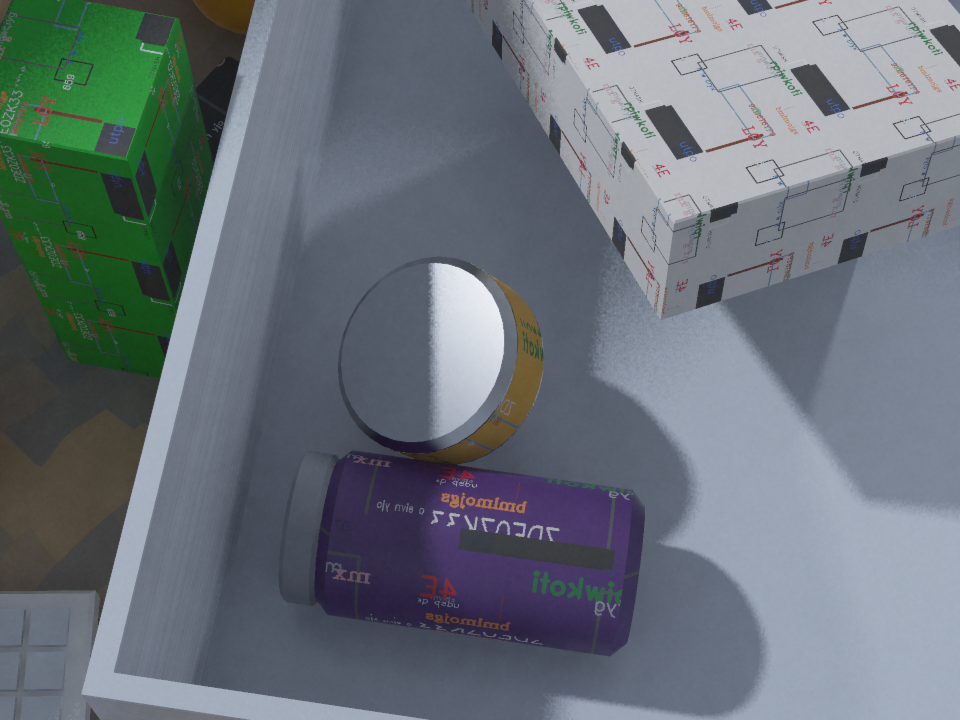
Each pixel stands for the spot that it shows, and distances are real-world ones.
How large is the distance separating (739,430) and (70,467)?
11.97 inches

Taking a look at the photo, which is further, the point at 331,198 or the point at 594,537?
the point at 331,198

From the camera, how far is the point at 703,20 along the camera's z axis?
73.4 cm

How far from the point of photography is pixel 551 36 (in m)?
0.730

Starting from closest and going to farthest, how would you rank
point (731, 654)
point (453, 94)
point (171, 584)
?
point (171, 584) → point (731, 654) → point (453, 94)

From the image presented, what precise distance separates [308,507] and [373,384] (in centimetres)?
6.1

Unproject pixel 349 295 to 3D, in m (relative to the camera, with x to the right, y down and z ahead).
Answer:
(-0.062, -0.030, 0.830)

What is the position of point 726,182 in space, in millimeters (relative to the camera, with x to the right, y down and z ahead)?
(95, -68, 675)

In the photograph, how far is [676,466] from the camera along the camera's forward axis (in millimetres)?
794

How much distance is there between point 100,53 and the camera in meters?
0.654

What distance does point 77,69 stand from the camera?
2.134 feet

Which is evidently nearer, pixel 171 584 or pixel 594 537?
pixel 171 584

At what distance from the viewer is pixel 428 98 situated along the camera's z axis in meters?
0.878

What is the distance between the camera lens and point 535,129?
0.871 metres

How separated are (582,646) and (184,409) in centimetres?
19.8

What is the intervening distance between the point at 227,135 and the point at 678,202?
174 mm

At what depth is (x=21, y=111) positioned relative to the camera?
2.107ft
